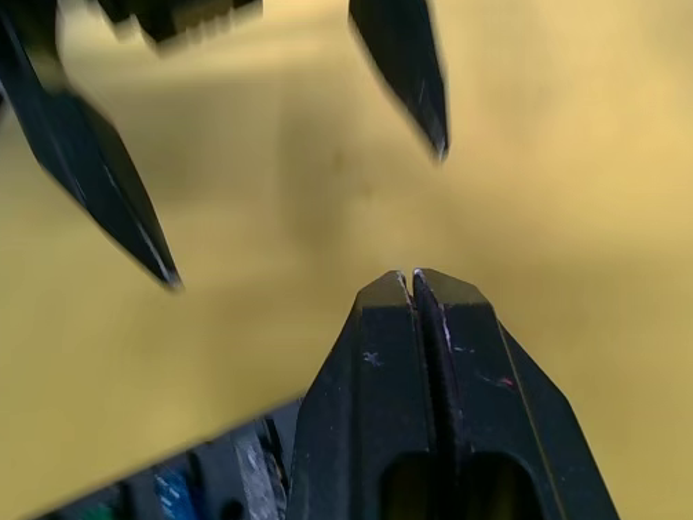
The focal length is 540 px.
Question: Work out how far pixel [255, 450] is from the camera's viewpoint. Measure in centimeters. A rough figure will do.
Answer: 11 cm or so.

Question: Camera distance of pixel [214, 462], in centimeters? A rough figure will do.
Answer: That's 12 cm.

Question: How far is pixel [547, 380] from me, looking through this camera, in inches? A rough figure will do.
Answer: Approximately 3 in.

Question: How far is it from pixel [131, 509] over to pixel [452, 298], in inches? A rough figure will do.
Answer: 3 in

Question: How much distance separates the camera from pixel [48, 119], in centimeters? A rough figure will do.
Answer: Depth: 12 cm.

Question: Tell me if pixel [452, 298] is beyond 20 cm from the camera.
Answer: nope

